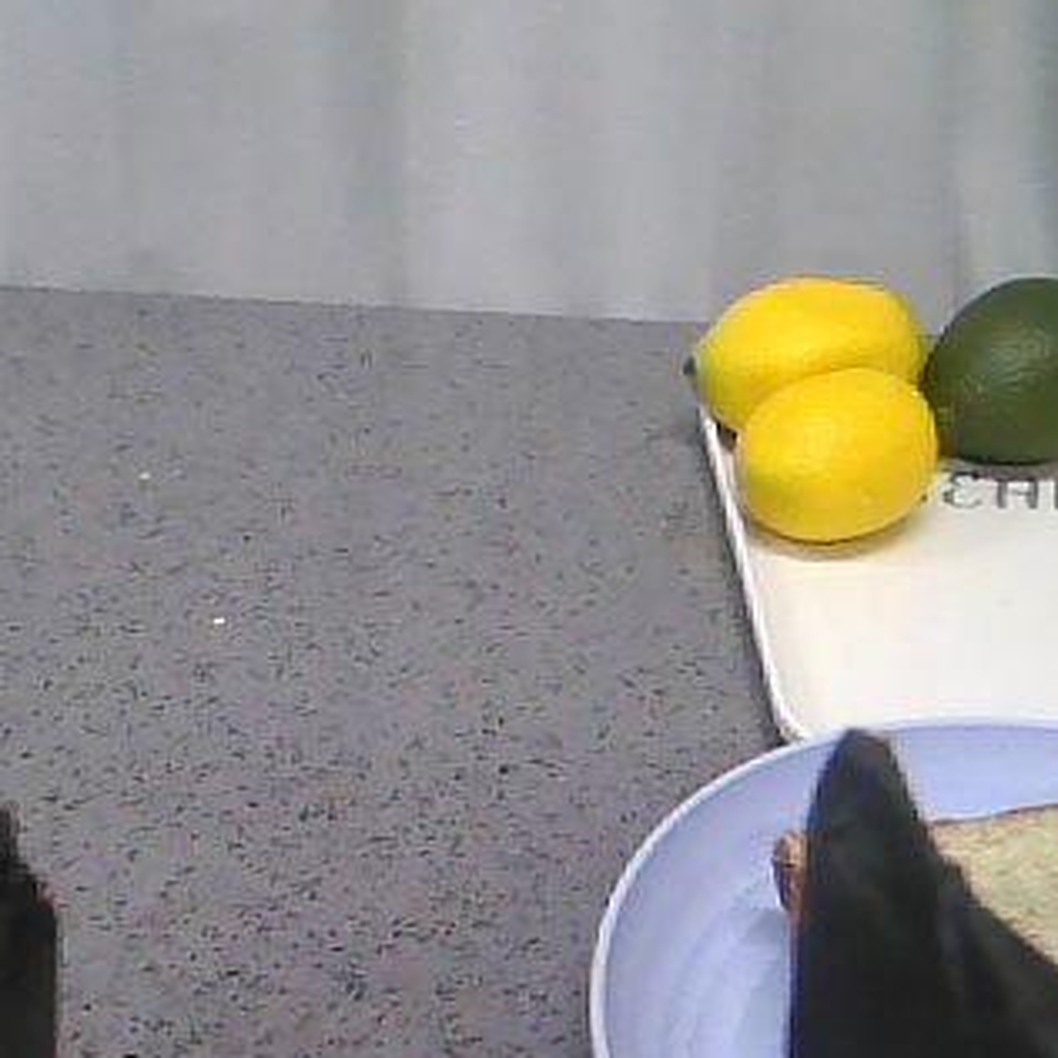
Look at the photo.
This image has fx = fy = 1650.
Input: Would a robot that picked up the lime located at (1032, 366) and carried it to the plate located at (691, 975) need to move it farther from the camera or closer to the camera?
Output: Closer.
Input: Where is the plate located at (691, 975) vertically in the frame compared to the lemon located at (838, 457), up or down?
Output: Down.
Input: Horizontally in the image, is the lime located at (1032, 366) on the left or the right of the plate located at (691, 975)?
Output: Right.
Input: Given the location of the lime located at (1032, 366), what camera-frame translation (left/right, up/down, forward/back) would bring the lemon located at (838, 457) to it?
Output: Right: 0.08 meters; up: 0.03 meters; forward: 0.05 meters.
Input: If the gripper fingers can only open to 0.1 meters, is the lemon located at (838, 457) too wide to fit between them?
Output: No.
